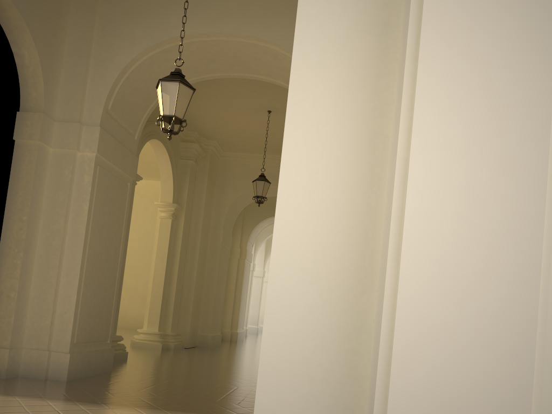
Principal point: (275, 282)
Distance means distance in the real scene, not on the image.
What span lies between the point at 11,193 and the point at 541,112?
7303mm

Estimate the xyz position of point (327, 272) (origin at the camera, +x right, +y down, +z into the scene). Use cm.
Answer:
(26, -5, 238)

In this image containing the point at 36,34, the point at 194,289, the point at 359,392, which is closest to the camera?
the point at 359,392

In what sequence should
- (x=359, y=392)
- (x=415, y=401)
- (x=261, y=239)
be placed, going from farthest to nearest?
1. (x=261, y=239)
2. (x=359, y=392)
3. (x=415, y=401)

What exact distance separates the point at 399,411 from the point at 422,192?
905mm

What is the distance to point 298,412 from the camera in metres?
2.35

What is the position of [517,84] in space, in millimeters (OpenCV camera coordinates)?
(999, -820, 1955)

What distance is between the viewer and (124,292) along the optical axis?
20858 millimetres

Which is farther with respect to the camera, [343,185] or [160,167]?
[160,167]

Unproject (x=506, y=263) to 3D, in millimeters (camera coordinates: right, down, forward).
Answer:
(930, -74, 1905)

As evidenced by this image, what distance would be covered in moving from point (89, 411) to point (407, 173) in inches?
191

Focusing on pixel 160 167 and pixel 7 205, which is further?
pixel 160 167

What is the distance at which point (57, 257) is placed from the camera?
23.9ft

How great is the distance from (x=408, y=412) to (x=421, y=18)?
1675mm

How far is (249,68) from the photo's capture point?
835 centimetres

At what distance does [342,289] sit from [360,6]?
4.89ft

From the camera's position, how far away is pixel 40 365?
714 cm

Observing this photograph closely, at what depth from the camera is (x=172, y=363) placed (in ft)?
35.3

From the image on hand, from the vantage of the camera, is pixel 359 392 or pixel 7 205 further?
pixel 7 205

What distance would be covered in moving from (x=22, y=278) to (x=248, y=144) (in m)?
9.42

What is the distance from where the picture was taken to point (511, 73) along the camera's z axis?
1.96m

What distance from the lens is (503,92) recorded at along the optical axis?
6.43 feet

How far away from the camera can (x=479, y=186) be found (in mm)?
1941
